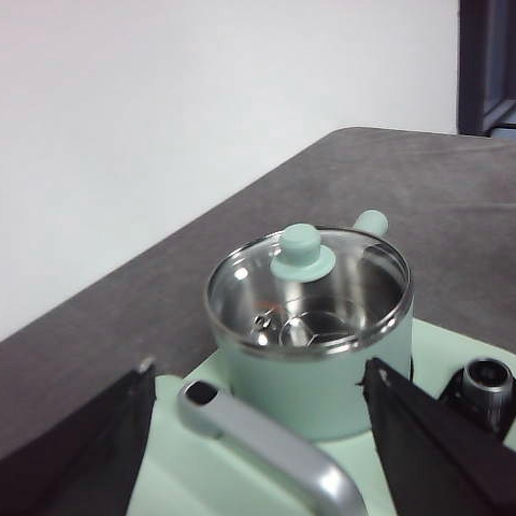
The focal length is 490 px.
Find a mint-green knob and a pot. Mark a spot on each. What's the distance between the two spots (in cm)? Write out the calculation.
Mint-green knob: pixel (305, 260), depth ≈ 36.1 cm
Pot: pixel (296, 282), depth ≈ 37.7 cm
Offset in the image plane ≈ 1.8 cm
Depth offset = 37.7 - 36.1 = 1.6 cm
Distance = √(offset in the image plane² + depth offset²) = √(1.8² + 1.6²) = 2.4 cm
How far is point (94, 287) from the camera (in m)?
0.70
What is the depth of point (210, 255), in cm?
71.8
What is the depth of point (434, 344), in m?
0.42
